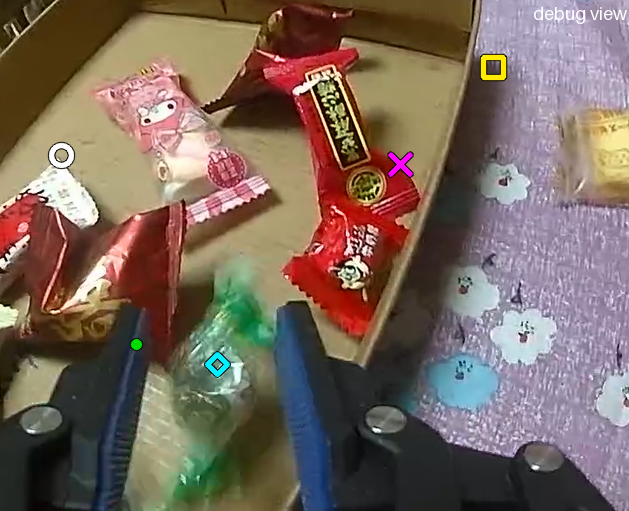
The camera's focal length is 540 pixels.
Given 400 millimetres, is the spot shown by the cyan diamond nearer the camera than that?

yes

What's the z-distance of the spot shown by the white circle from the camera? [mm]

222 millimetres

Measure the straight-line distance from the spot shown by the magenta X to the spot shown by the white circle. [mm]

151 millimetres

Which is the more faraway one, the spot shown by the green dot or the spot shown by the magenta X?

the spot shown by the magenta X

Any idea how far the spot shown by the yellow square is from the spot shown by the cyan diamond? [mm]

168 millimetres

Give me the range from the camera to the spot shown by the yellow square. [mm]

216 millimetres

